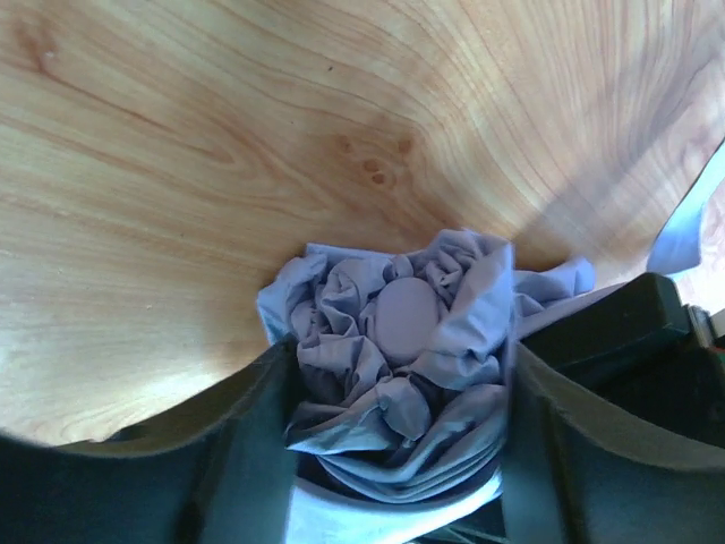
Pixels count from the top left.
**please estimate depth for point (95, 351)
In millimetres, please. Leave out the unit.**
123

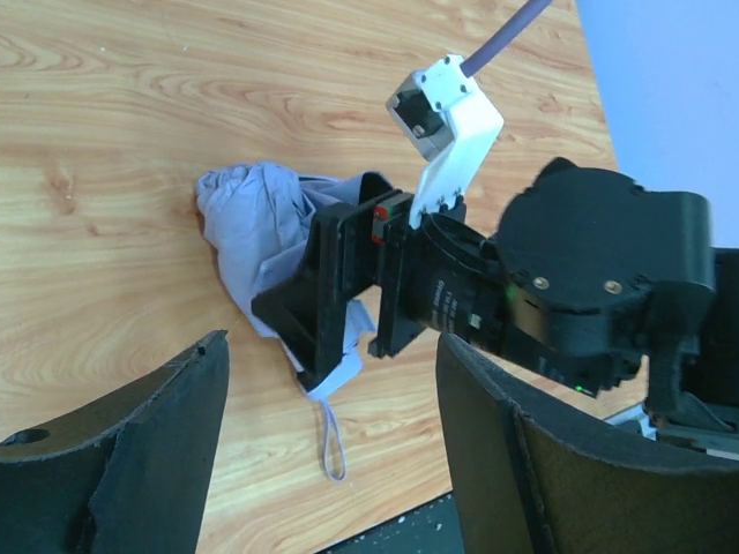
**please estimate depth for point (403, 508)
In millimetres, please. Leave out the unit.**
430

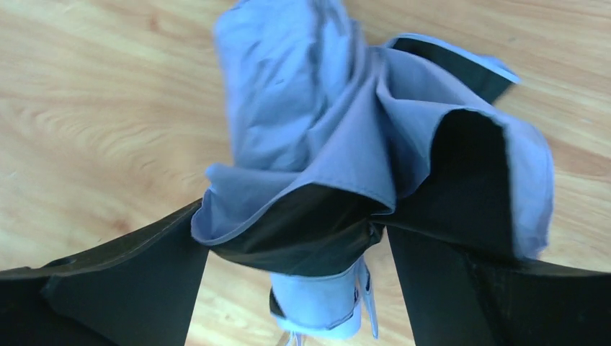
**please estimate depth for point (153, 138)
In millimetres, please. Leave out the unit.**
204

